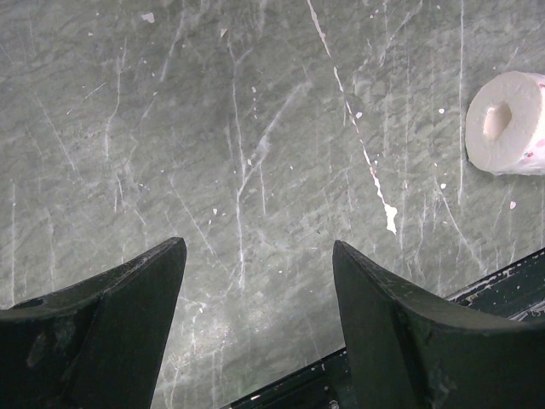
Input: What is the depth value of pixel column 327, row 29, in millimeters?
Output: 393
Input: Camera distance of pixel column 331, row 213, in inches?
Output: 15.6
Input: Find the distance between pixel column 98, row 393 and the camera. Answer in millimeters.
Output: 83
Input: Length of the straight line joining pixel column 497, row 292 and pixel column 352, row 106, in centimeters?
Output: 31.1
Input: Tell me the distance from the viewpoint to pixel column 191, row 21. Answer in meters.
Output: 0.366
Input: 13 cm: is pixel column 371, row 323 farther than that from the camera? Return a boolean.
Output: False
